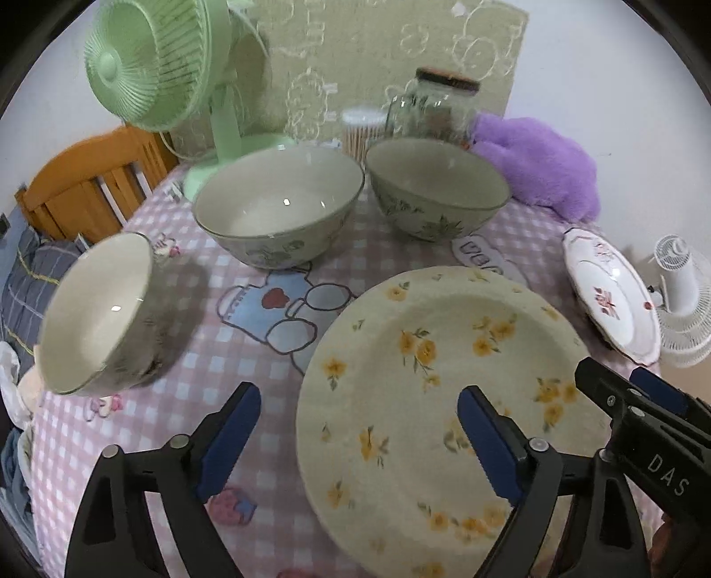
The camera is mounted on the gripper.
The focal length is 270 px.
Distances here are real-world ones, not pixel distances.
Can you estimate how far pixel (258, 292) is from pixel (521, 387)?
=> ~8.2 inches
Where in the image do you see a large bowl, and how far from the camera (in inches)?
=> (275, 208), 8.4 inches
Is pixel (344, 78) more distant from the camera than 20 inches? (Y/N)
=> N
